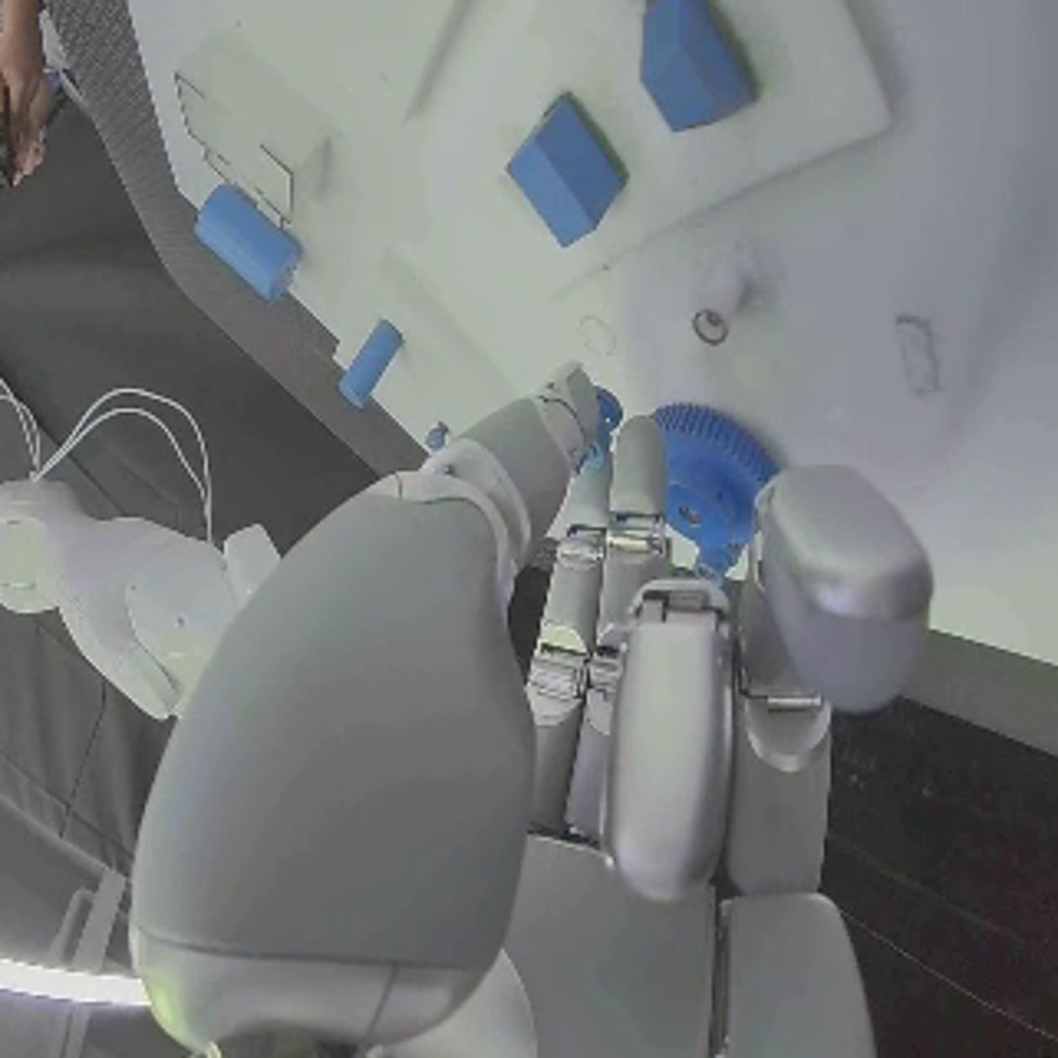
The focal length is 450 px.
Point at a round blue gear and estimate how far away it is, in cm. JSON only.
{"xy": [716, 469], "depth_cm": 13.8}
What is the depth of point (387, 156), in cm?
13.2
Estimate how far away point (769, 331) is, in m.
0.099
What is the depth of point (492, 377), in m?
0.213
